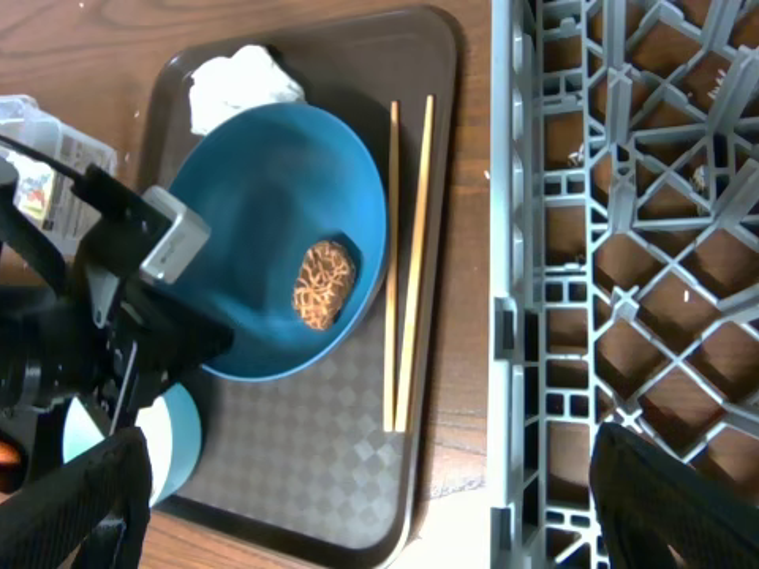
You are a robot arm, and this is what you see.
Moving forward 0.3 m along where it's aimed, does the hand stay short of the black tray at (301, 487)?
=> no
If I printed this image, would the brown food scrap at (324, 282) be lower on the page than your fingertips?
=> no
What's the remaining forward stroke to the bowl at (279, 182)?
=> around 0.342 m
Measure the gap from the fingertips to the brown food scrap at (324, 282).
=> around 0.274 m
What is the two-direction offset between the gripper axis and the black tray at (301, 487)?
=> 0.056 m left, 0.224 m down
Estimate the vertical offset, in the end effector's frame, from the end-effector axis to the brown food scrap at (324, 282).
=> 0.080 m down
